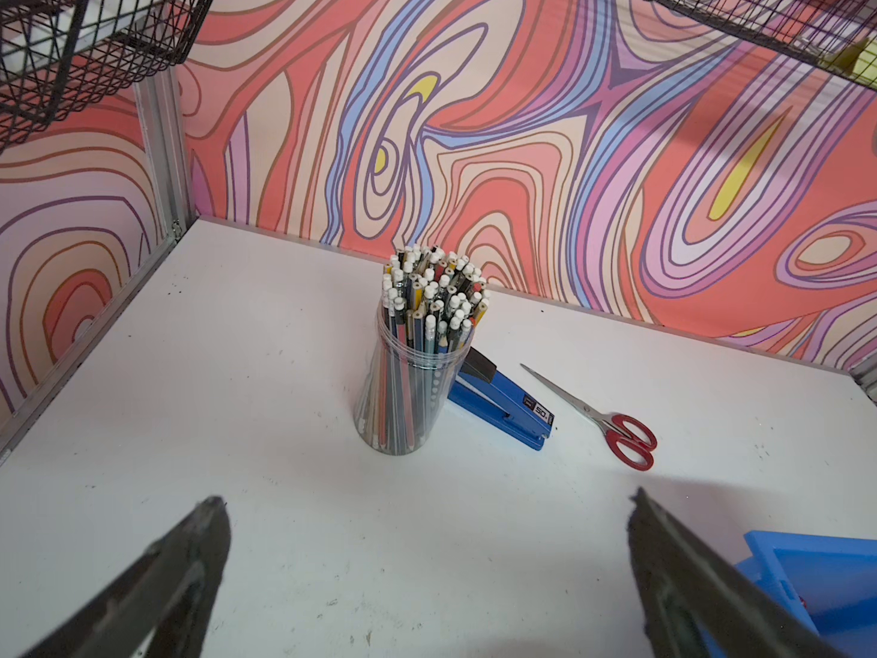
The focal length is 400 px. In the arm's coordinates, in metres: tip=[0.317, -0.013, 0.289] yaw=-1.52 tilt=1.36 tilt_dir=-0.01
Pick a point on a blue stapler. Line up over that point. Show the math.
Blue stapler: at (506, 413)
Spot straight below the gripper: below the image
Gap right in the image ≈ 0.167 m
Gap up in the image ≈ 0.228 m
Image right, in the arm's axes = (cos(yaw), sin(yaw)) = (cos(-1.52), sin(-1.52)) = (0.051, -0.999)
Image up, in the arm's axes = (-sin(yaw), cos(yaw)) = (0.999, 0.051)
Move = gap right × image right + gap up × image up = 0.167 × (0.051, -0.999) + 0.228 × (0.999, 0.051) = (0.236, -0.155) m
New position = tip + move = (0.317, -0.013) + (0.236, -0.155) = (0.553, -0.168) m
Length of the move = √(0.236² + (-0.155)²) = 0.282 m
Lined up before moving (within 0.02 m)? 0.282 ≥ 0.02, so no
